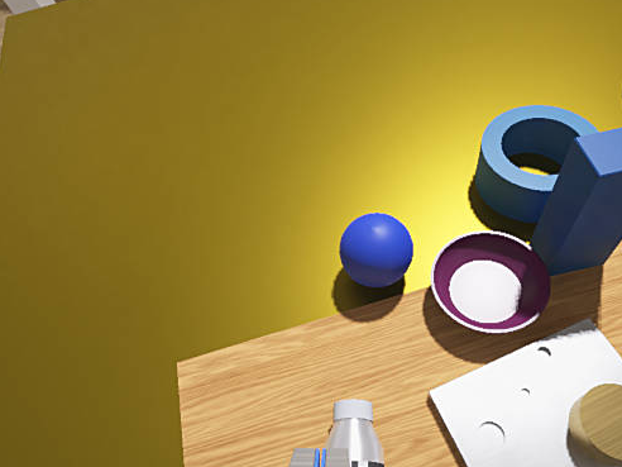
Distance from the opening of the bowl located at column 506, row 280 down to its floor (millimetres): 22 millimetres
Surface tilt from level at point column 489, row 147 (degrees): 1 degree
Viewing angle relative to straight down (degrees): 37 degrees
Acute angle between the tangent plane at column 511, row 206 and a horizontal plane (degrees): 90 degrees
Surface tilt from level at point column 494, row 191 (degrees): 90 degrees
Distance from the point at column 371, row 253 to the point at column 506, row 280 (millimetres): 130 millimetres
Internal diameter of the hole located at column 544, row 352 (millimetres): 11 millimetres
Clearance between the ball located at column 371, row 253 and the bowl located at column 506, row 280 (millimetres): 18 millimetres
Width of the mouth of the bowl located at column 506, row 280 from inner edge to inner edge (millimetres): 94 millimetres
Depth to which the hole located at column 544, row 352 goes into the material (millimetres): 5 millimetres
